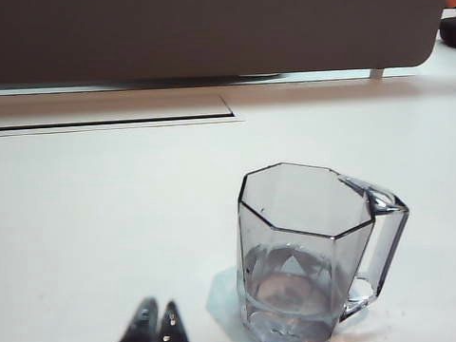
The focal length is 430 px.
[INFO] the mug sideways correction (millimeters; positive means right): 65
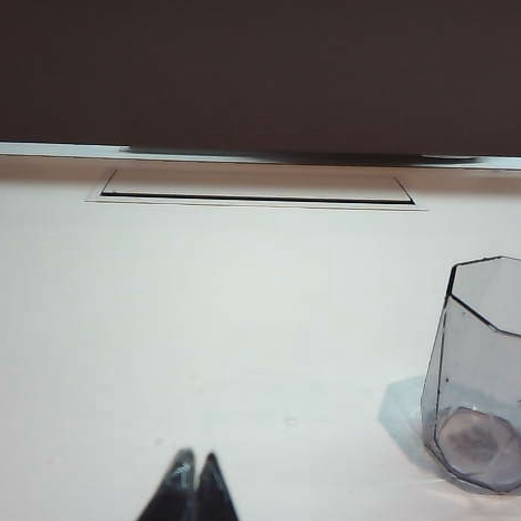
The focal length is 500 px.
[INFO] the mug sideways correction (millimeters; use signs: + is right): 122
